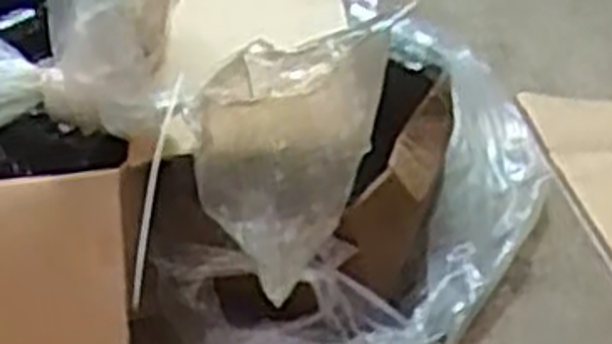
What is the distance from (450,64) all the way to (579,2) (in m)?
0.250

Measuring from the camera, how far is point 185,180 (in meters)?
0.663

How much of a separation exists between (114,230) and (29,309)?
0.216 ft

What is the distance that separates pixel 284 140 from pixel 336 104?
0.103ft

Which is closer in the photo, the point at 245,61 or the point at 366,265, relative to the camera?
the point at 245,61

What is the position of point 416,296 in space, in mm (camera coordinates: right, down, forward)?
(67, 75, 685)

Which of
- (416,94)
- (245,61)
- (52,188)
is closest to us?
(245,61)

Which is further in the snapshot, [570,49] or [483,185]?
[570,49]

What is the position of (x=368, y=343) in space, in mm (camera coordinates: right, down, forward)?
(36, 100, 661)

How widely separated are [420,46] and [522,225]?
13.5 centimetres

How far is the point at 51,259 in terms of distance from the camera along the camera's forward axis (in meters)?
0.627

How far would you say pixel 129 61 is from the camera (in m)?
0.653

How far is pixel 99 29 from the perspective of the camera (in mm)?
638

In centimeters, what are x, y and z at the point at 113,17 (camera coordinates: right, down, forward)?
(-10.9, -8.7, 63.1)

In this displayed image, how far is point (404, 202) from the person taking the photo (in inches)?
27.45

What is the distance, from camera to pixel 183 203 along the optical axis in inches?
26.61

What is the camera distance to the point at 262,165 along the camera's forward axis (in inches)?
22.84

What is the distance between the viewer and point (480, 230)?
28.58 inches

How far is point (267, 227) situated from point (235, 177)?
0.104 ft

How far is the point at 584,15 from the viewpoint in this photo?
3.014 feet

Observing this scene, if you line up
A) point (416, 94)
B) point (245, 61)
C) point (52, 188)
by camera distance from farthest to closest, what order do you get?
point (416, 94)
point (52, 188)
point (245, 61)

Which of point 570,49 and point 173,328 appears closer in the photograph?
point 173,328

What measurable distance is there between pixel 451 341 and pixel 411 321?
0.087 feet
